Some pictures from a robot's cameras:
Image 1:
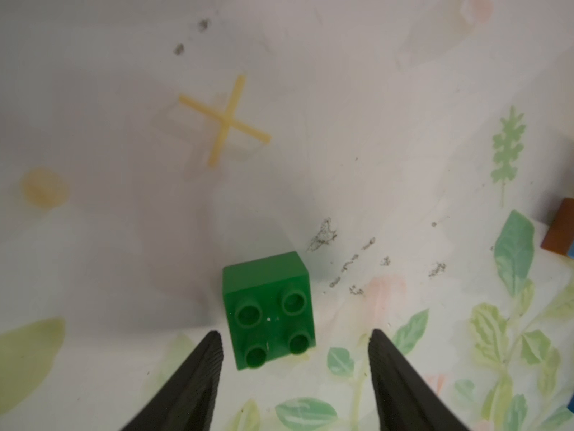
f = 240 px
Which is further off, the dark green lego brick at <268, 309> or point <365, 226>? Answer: point <365, 226>
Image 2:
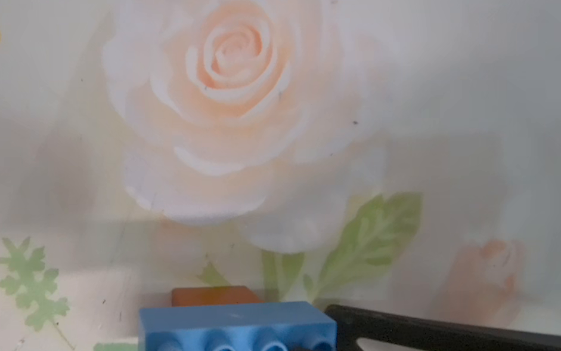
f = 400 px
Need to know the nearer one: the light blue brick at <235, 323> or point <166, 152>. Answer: light blue brick at <235, 323>
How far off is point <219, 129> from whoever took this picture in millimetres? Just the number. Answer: 163
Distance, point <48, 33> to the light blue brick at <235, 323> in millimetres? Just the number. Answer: 117
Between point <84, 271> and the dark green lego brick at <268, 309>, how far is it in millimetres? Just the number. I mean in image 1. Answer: 68
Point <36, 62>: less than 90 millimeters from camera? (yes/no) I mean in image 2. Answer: No.
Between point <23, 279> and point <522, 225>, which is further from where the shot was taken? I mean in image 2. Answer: point <522, 225>
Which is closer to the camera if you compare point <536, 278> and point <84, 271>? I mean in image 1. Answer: point <84, 271>
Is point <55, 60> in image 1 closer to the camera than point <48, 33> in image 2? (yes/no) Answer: Yes.
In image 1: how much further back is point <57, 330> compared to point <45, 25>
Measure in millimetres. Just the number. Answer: 21
